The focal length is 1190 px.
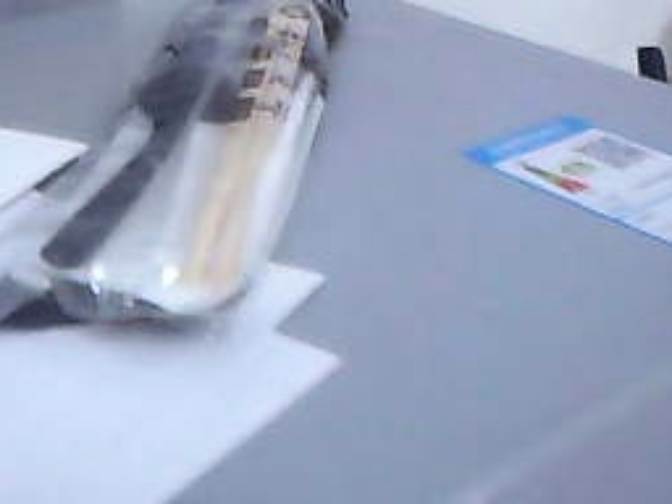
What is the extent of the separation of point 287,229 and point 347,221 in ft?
0.047

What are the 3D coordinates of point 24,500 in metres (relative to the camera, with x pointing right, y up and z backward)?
(-0.044, -0.035, -0.170)

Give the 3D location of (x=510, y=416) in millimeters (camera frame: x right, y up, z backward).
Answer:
(29, -27, -201)

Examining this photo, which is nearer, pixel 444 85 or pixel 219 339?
pixel 219 339

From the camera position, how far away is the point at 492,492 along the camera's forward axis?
7.24 inches

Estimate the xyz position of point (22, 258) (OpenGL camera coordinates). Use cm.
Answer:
(-5.8, -0.1, -22.0)

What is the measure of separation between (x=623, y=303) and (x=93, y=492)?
0.113 m

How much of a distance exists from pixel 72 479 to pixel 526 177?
0.149 meters

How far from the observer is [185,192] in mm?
247

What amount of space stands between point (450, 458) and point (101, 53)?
199 millimetres

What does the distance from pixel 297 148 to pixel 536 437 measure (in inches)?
4.07

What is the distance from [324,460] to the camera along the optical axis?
187 mm

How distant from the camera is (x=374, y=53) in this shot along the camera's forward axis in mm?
363

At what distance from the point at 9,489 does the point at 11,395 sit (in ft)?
0.076

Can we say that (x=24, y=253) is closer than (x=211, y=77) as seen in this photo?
Yes

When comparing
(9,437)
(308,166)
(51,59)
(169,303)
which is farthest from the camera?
(51,59)

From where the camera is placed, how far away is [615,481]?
188 millimetres

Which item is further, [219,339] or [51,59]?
[51,59]

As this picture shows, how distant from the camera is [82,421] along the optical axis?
0.615 feet

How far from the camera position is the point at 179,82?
0.975 feet

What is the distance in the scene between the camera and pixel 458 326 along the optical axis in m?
0.224

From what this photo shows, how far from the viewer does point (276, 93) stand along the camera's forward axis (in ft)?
0.951

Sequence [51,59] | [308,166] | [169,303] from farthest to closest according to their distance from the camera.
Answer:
[51,59]
[308,166]
[169,303]
